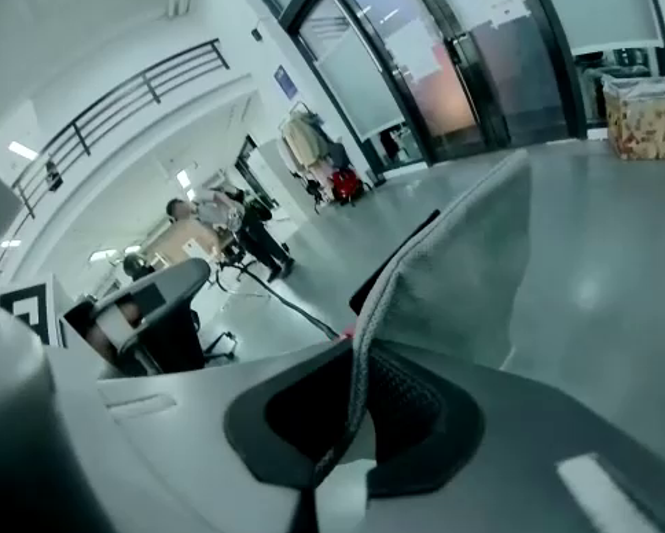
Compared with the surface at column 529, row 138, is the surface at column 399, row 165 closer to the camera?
No
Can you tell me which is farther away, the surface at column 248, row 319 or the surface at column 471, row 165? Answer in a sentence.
The surface at column 248, row 319 is the more distant one.
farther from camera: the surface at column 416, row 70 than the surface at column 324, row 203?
No
